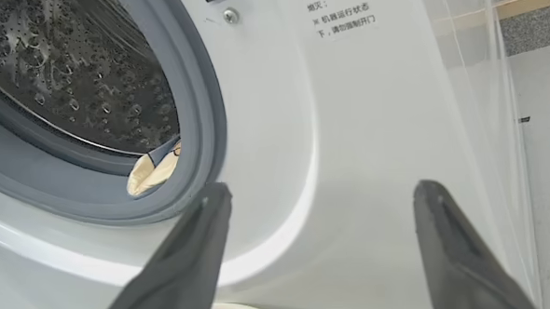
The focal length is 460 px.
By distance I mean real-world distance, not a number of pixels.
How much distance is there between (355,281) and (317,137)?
0.152 m

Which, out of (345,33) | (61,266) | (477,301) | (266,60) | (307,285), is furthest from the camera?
(61,266)

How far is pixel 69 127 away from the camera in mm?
510

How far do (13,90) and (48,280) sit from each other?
8.58 inches

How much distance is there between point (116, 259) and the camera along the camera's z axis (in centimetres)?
49.9

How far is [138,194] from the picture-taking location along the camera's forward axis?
0.426 metres

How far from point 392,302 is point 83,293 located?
0.358 m

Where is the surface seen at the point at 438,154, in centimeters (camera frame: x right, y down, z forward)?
(9.1, 0.0, 24.9)

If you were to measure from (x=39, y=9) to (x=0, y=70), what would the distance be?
14.1 cm

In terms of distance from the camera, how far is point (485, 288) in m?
0.073

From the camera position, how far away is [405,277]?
0.343 m

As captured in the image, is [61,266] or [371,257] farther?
[61,266]

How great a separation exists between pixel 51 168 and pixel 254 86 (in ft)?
0.935

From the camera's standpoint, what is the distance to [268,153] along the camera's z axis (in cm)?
32.0

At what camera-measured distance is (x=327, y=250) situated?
1.135 feet

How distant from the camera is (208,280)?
0.293 feet

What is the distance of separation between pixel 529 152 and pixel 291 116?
1.684 ft

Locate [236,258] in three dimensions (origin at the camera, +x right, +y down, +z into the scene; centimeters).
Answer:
(-3.4, 9.3, 42.6)

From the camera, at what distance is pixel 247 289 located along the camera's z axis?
16.83 inches

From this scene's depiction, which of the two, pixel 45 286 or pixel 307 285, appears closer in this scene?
pixel 307 285

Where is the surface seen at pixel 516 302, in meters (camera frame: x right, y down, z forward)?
(0.038, 0.024, 0.070)

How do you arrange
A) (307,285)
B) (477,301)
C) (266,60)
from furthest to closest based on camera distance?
1. (307,285)
2. (266,60)
3. (477,301)

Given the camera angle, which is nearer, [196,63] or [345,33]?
[345,33]
